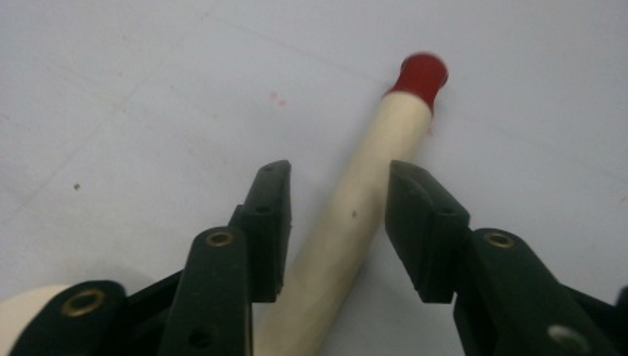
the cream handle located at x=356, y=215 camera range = 10.6 centimeters.
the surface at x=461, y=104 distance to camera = 15.7 centimeters.
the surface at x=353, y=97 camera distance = 15.6 centimeters.
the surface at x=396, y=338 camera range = 11.2 centimeters.
